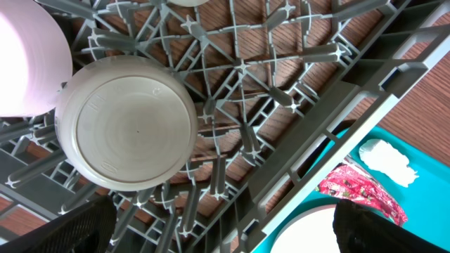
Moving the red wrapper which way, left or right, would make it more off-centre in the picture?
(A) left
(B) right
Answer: B
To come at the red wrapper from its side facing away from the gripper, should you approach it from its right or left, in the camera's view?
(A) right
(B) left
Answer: A
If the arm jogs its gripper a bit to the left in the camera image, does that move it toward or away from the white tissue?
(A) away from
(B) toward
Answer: A
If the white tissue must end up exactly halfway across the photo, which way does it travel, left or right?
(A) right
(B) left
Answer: B
